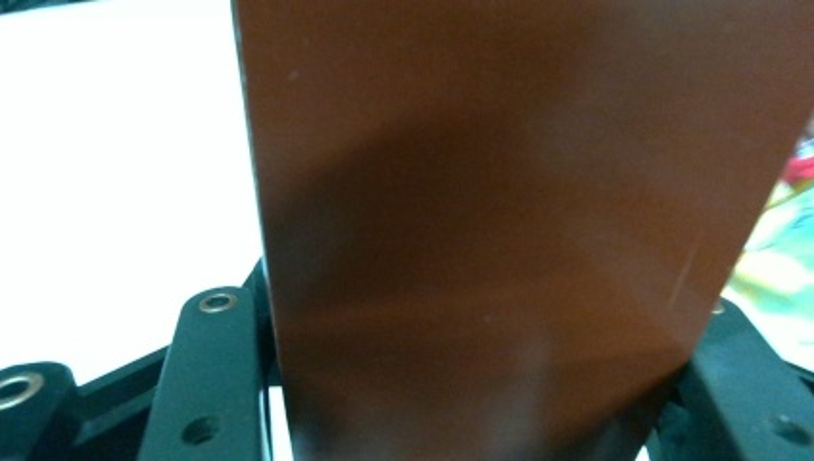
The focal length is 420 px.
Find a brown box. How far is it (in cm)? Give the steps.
Position in the image: (500, 221)
Edges: (263, 230), (749, 230)
Size in the image = 749 - 263 = 486 px
Physical size ≈ 6.1 cm
Depth = focal length · physical size / size in the image = 420 · 6.1 / 486 = 5.3 cm
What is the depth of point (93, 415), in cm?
6.5
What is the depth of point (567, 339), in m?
0.06
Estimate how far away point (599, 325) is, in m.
0.06
